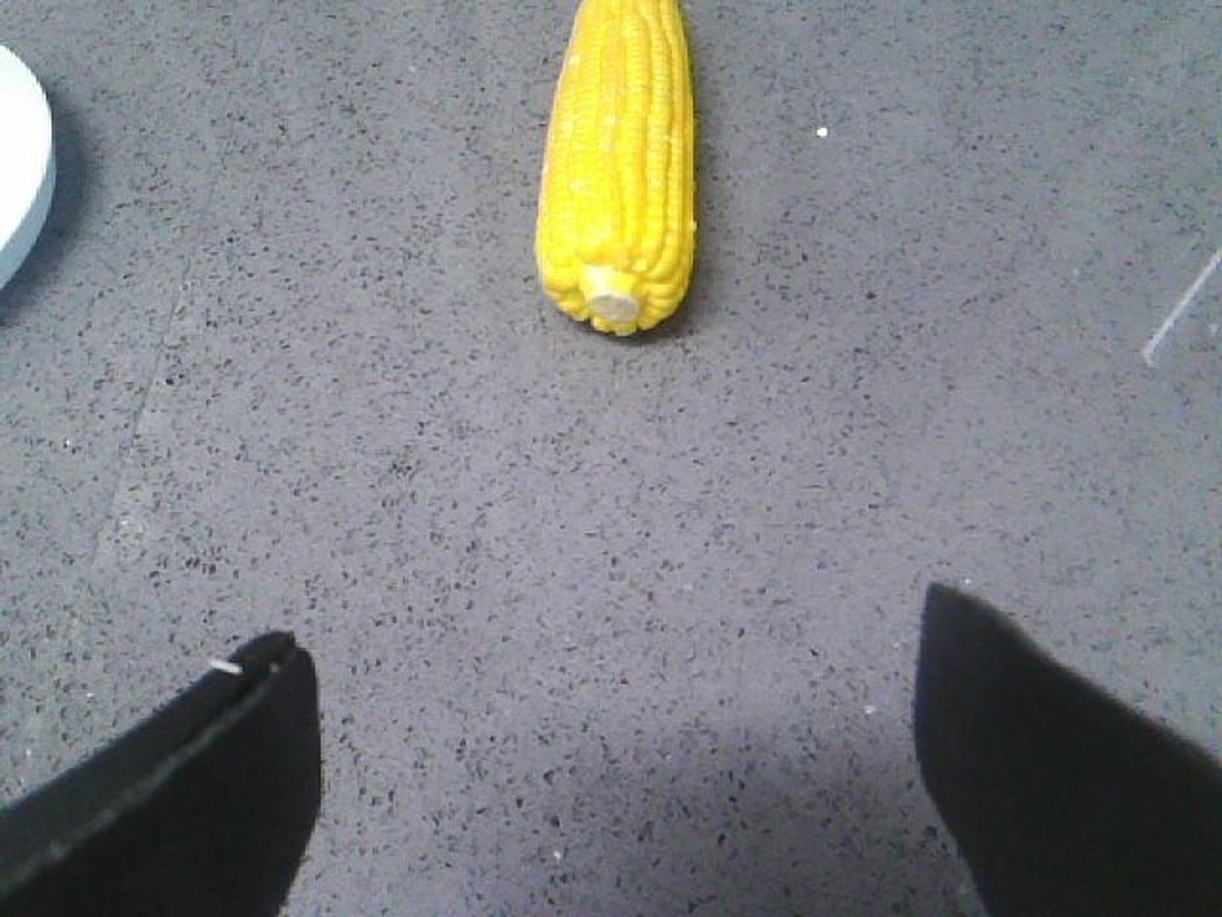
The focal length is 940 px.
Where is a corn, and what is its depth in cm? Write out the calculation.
Location: (617, 190)
Endpoints: (545, 167), (692, 167)
Size in pixels = 692 - 545 = 147 px
Actual size ≈ 4.8 cm
Distance = focal length * actual size / size in pixels = 940 * 4.8 / 147 = 30.7 cm
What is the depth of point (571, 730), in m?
0.249
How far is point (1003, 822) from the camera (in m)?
0.097
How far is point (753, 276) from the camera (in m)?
0.330
